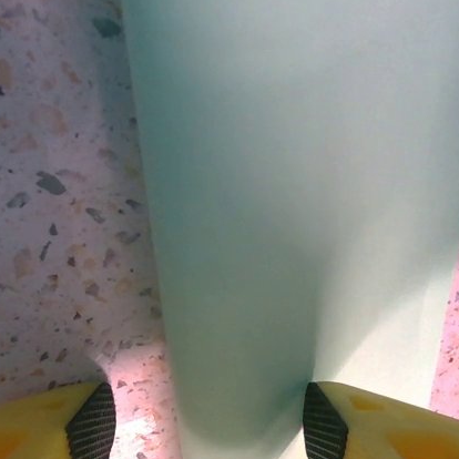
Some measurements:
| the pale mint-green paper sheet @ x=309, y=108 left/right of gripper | Right. |
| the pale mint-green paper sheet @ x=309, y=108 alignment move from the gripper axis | Right: 2.0 centimetres, then up: 5.8 centimetres. |
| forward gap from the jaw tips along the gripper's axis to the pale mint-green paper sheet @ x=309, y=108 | 2.2 centimetres. |
